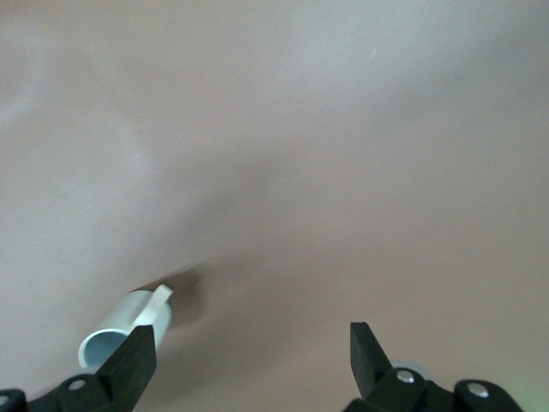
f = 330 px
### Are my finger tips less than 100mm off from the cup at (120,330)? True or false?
false

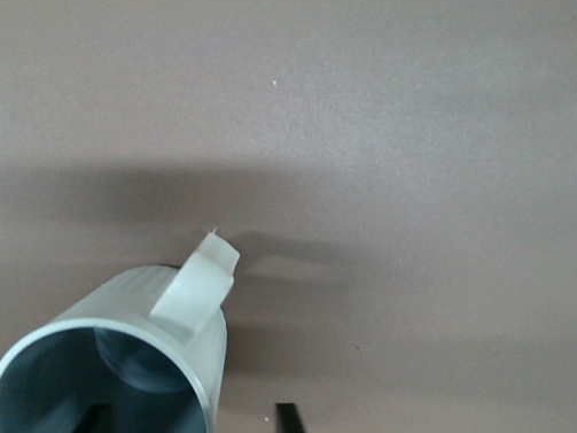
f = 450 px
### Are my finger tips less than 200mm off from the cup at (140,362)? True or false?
true

